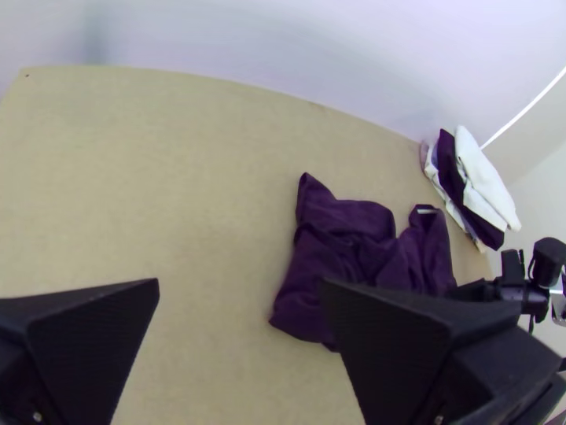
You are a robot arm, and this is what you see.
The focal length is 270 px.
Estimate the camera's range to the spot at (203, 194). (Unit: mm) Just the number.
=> 328
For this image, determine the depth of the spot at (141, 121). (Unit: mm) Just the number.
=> 334
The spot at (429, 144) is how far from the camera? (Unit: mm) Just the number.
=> 713
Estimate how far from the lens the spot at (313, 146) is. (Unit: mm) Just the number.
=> 469
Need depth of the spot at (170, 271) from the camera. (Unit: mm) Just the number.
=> 268
